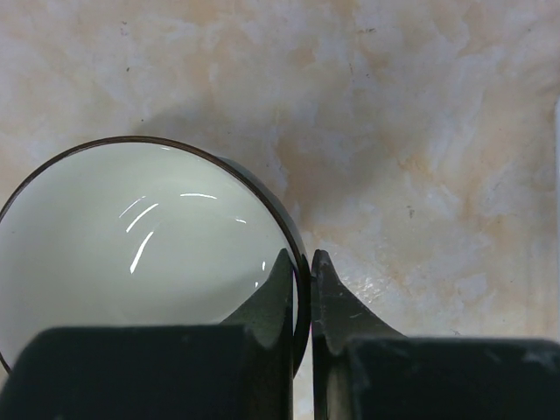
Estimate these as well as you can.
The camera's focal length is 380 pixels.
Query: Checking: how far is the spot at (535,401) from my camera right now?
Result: 1.1in
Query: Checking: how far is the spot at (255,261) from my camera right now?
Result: 6.7in
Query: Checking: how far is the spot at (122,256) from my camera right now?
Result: 6.7in
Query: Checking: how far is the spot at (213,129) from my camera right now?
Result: 7.2in
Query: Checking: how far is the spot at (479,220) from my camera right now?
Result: 7.4in
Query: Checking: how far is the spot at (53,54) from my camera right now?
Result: 7.0in
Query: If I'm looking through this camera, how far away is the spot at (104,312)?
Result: 6.6in
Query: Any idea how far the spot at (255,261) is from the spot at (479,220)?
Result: 4.6in
